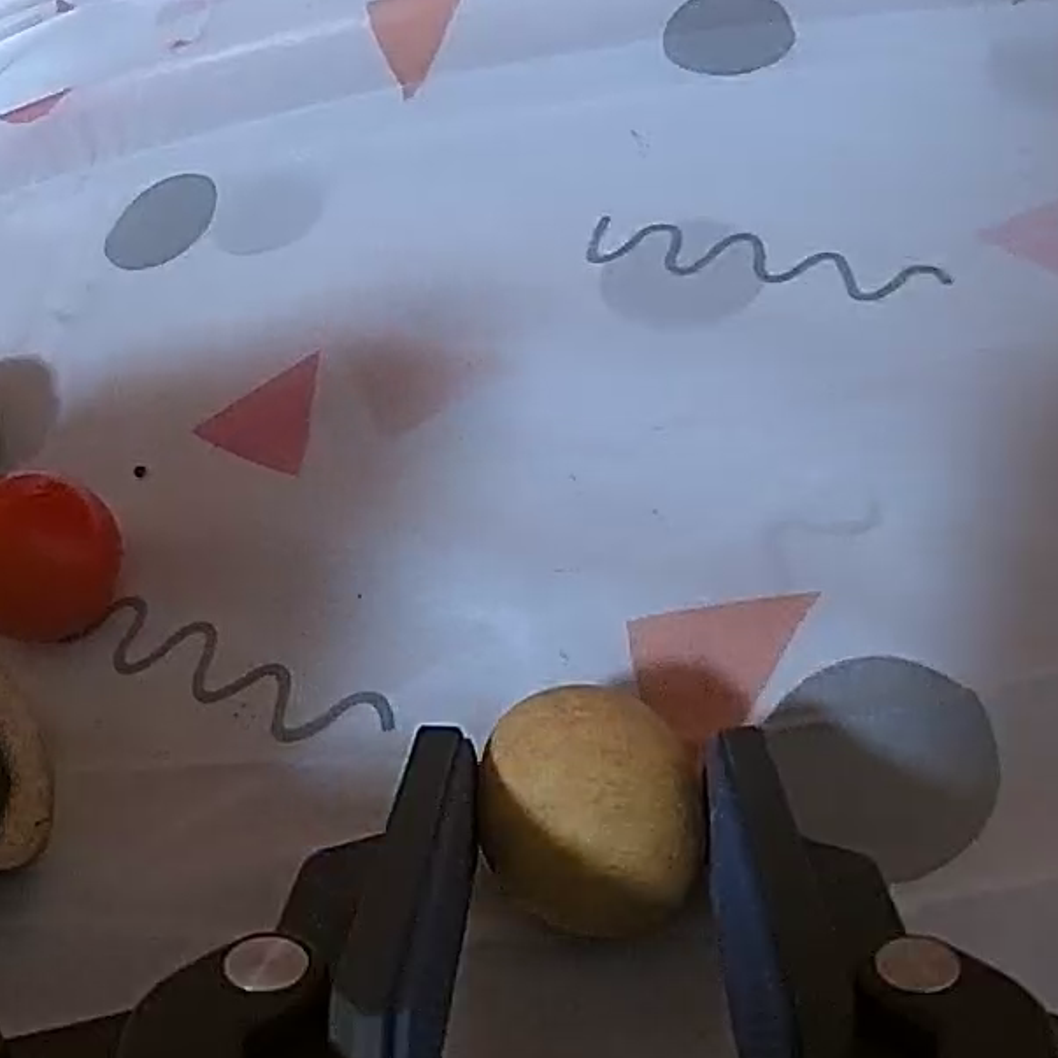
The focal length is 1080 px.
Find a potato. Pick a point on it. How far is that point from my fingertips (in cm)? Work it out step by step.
Where the fingertips would meet: pixel (594, 768), depth ≈ 12.9 cm
Potato: pixel (595, 825), depth ≈ 10.8 cm
Ahead = object depth - fingertip depth = 10.8 - 12.9 = -2.1 cm
Right of the fingertips ≈ 0.0 cm
Down from the fingertips ≈ 0.0 cm
Distance = sqrt(ahead^2 + right^2 + down^2) = sqrt((-2.1)^2 + 0.0^2 + 0.0^2) = 2.1 cm
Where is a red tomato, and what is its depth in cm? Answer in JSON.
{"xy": [30, 548], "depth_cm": 15.3}
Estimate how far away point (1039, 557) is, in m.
0.138
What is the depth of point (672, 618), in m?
0.144
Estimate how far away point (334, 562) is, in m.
0.163
